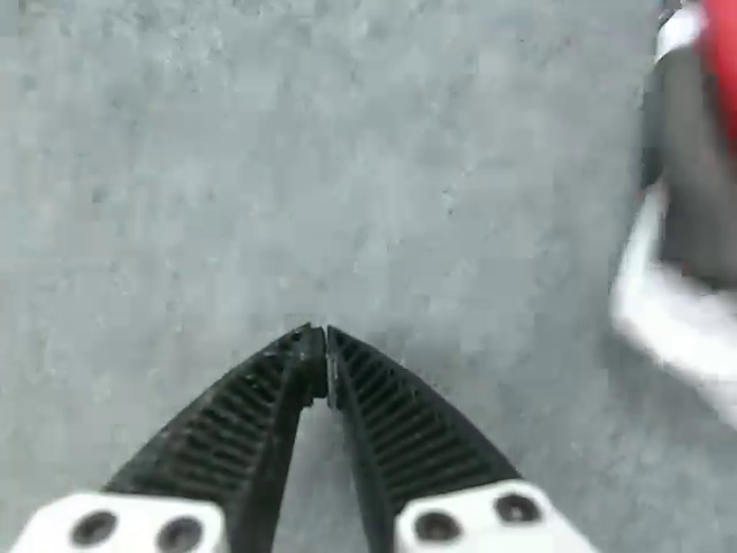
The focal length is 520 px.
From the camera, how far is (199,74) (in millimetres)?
156

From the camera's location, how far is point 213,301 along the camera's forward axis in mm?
147

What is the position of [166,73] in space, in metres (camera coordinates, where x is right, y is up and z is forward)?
(-0.057, 0.058, 0.154)

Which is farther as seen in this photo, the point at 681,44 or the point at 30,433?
the point at 681,44

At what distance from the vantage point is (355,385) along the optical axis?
0.361ft

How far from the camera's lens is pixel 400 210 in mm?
163

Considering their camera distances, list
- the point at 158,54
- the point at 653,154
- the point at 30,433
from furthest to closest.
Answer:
the point at 653,154 → the point at 158,54 → the point at 30,433

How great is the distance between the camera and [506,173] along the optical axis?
17.2 cm

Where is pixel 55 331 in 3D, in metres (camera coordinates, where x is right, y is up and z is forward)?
(-0.080, -0.016, 0.138)

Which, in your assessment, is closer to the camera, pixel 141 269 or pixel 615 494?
pixel 141 269

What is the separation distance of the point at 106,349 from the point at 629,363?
0.159m

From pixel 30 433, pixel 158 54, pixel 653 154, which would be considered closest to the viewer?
pixel 30 433

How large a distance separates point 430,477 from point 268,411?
33 mm

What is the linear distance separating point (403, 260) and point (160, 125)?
81 millimetres

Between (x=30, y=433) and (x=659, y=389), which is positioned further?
(x=659, y=389)

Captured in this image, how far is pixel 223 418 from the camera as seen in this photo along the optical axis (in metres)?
0.096

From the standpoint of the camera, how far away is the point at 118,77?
0.151 m

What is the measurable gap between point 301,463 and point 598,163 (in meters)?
0.138

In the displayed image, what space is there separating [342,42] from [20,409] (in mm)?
139

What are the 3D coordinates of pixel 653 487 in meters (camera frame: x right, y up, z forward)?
(0.093, -0.070, 0.168)

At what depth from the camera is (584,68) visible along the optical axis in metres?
0.185

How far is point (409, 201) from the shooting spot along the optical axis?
0.164 meters

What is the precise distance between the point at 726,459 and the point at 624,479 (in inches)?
1.57
